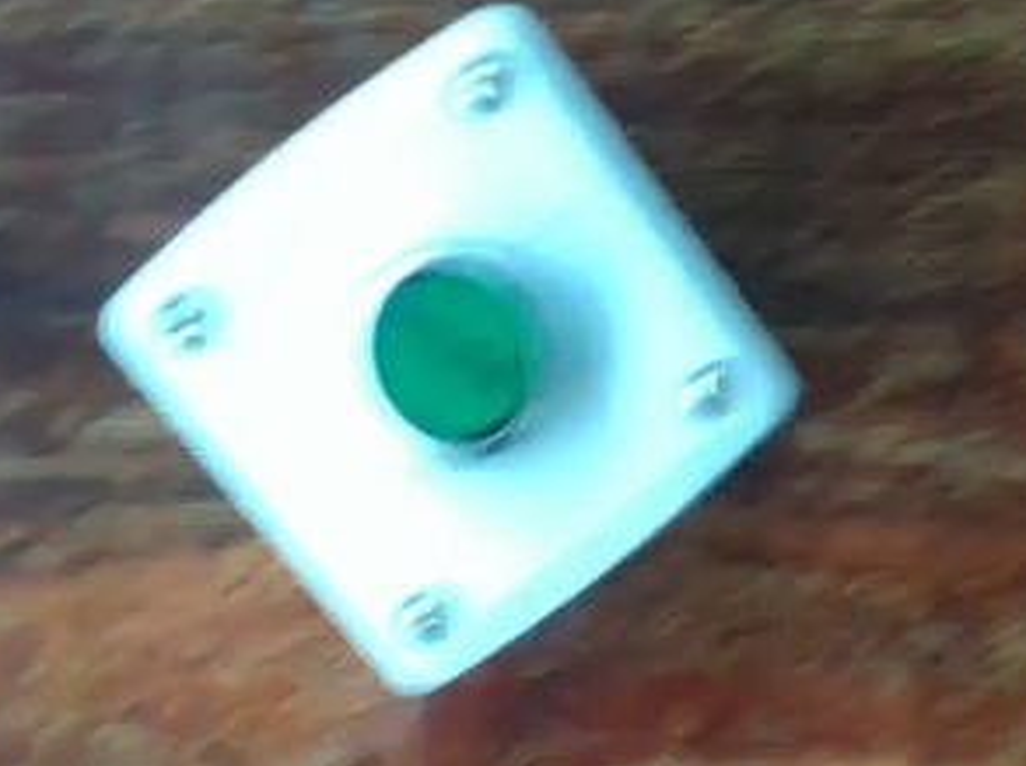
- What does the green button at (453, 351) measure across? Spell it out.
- Two centimetres.
